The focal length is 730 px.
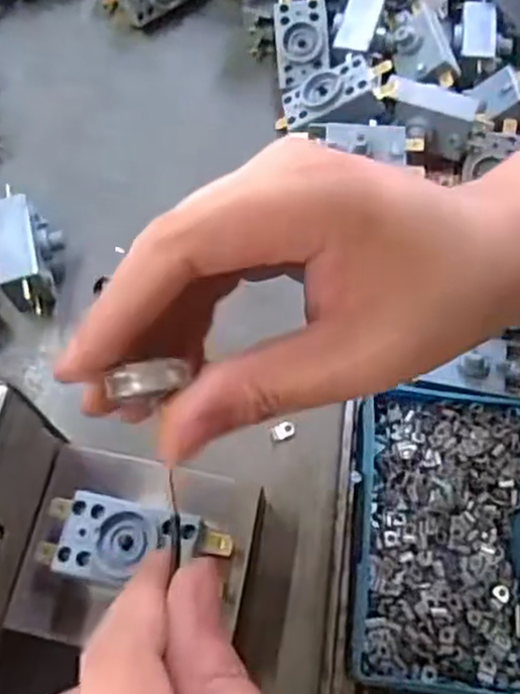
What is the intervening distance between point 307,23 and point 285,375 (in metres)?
0.25

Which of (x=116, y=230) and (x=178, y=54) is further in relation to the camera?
(x=178, y=54)

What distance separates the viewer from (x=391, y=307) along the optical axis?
0.19m

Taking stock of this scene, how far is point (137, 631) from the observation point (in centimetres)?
17.7

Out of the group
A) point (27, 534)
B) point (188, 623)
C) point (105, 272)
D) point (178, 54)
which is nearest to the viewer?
point (188, 623)

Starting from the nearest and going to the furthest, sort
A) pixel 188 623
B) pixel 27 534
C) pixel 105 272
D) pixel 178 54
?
pixel 188 623
pixel 27 534
pixel 105 272
pixel 178 54

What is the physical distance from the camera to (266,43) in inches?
15.69

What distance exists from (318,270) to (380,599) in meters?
0.17

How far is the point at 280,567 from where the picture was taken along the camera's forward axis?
29.7 cm

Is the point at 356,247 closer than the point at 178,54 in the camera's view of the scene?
Yes

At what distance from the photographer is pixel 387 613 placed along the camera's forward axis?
12.16 inches

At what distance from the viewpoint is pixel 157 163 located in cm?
37.9

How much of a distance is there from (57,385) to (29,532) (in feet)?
0.27

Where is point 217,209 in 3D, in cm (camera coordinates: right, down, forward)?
(-1.1, -3.4, 17.6)

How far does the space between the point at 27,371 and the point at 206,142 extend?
0.15m

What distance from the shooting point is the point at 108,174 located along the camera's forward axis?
1.235 feet

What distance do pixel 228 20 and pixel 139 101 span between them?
0.08 m

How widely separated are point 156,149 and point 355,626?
24.5cm

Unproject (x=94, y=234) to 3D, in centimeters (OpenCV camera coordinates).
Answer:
(-8.4, -5.8, 36.5)

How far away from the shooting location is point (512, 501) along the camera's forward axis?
32.1cm

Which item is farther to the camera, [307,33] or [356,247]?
[307,33]

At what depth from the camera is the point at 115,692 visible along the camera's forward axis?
16.3 centimetres

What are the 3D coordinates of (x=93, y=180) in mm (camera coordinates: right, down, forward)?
(-88, -89, 376)
